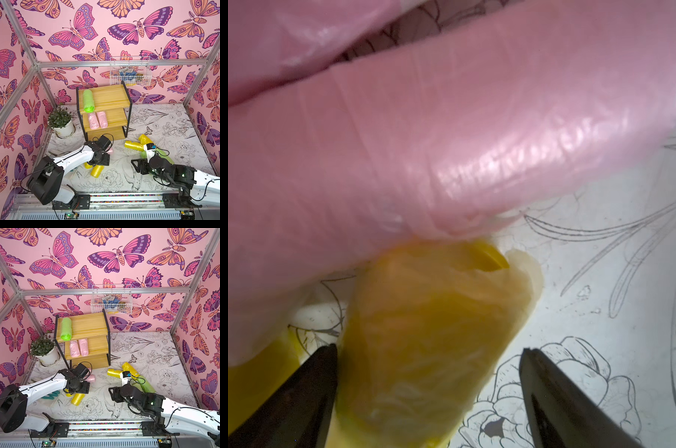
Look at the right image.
How long is a straight line from the fingertips to the yellow roll located at (x=426, y=329)?
Answer: 3.7 cm
